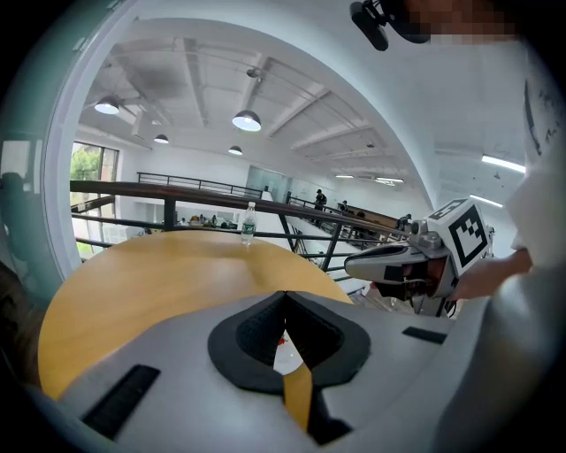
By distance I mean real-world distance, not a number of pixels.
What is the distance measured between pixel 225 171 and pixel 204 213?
2.323 meters

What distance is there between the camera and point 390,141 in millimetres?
1407

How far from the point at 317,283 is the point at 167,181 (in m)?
7.189

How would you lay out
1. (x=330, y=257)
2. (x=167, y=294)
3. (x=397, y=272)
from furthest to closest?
(x=330, y=257) → (x=167, y=294) → (x=397, y=272)

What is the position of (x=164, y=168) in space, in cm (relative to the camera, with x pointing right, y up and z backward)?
(-527.0, 253.5, -454.9)

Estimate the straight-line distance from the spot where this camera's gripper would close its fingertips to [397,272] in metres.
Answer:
0.131

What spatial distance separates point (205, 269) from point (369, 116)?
6.664 feet

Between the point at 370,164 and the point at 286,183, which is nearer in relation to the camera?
the point at 370,164

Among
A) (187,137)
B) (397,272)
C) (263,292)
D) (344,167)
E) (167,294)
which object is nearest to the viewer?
(397,272)

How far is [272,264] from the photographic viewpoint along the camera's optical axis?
583mm

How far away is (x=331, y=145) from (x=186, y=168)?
656.3 cm

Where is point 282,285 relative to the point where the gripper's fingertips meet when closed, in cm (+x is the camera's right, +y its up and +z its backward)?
(-0.9, -16.4, -34.7)

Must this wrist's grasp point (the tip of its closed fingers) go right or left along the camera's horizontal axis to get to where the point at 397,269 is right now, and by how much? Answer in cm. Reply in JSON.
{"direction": "right", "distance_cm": 12.8}

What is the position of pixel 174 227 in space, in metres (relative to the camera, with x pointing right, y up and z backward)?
(-0.640, -0.016, -0.664)

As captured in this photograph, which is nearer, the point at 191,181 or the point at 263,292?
the point at 263,292

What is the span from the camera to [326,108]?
3024 mm

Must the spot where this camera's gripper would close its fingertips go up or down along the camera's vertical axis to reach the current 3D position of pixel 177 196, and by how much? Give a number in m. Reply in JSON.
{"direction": "up", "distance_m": 0.213}

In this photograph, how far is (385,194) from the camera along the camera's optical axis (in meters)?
5.430

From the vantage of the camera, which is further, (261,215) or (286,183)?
(286,183)

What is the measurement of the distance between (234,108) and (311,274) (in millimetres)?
5610

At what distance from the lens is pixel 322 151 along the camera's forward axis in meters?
6.020

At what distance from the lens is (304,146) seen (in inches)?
228.10

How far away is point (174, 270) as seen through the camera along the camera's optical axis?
14.50 inches

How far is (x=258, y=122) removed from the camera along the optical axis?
205.5 centimetres

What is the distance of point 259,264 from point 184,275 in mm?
293

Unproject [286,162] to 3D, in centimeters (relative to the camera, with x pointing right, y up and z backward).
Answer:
(17.5, 334.9, -671.8)

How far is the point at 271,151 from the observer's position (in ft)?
20.413
